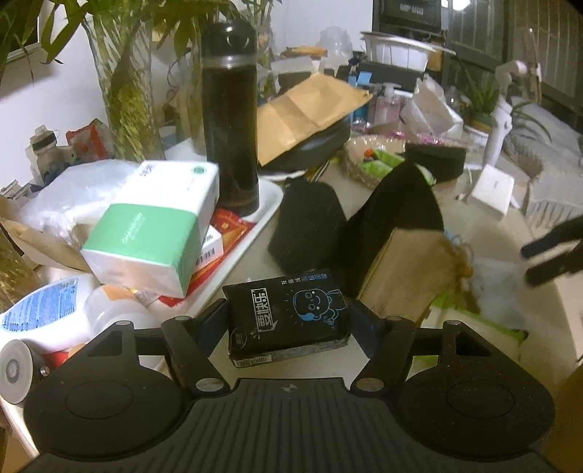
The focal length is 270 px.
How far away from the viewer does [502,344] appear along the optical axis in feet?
0.542

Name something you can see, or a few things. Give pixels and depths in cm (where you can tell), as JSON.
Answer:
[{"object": "cluttered desk", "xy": [503, 255]}, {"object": "black tissue pack", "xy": [288, 315], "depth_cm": 14.2}, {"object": "black flask", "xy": [229, 113], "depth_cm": 26.8}, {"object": "white tray", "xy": [267, 209], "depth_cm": 34.3}, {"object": "green-and-white tissue box", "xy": [153, 226], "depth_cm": 19.3}]

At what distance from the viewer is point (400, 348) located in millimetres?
74

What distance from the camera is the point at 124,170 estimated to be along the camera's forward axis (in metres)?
0.264

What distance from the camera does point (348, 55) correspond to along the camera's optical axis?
0.802 meters

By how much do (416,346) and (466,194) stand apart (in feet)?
1.450

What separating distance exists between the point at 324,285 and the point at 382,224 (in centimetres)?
7.3

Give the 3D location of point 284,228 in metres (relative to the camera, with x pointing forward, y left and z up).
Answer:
(0.268, 0.004, 0.014)

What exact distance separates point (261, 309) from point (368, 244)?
0.313 feet

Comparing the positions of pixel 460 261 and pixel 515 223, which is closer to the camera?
pixel 460 261

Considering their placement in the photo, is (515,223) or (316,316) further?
(515,223)

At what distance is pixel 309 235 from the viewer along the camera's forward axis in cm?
26.1

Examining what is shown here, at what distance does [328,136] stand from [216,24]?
0.256 metres

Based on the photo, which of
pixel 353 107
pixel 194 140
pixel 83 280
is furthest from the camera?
pixel 194 140

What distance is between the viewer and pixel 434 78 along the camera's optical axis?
1001 millimetres

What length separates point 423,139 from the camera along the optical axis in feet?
1.867

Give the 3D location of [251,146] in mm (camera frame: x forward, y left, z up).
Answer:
(308, 45, 115)

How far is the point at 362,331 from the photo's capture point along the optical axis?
4.51 inches
